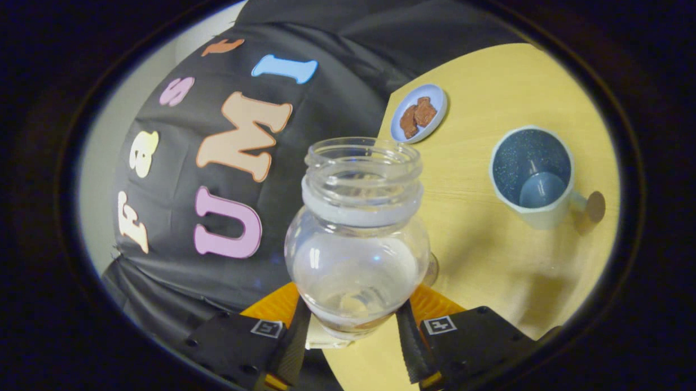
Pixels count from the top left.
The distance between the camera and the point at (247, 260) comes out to 24.9 inches.
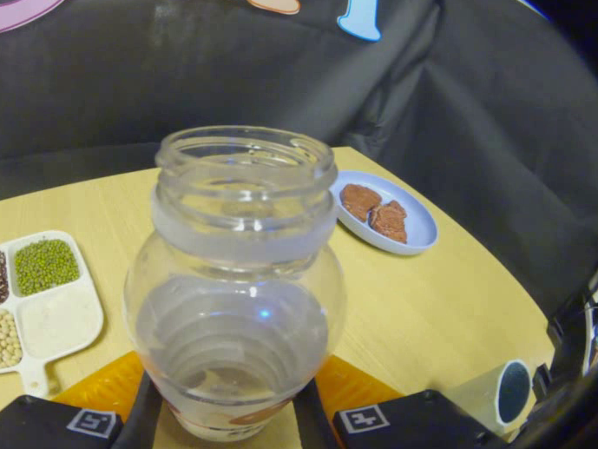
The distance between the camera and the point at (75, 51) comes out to 10.2 inches.
